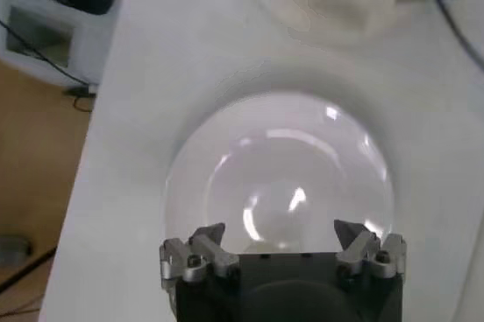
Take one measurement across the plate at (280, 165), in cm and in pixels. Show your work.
Actual size ~ 29.8 cm
Opposite edges: (168, 174), (386, 170)
Apparent size = sqrt((386 - 168)**2 + (174 - 170)**2) = 218 px
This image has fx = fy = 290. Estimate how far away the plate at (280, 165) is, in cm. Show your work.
Distance = focal length * actual size / apparent size = 290 * 29.8 / 218 = 39.6 cm
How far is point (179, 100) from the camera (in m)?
0.390
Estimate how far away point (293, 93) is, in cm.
41.0
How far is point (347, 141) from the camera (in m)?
0.407
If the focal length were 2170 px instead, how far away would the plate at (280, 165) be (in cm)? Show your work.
Distance = focal length * actual size / apparent size = 2170 * 29.8 / 218 = 296.6 cm
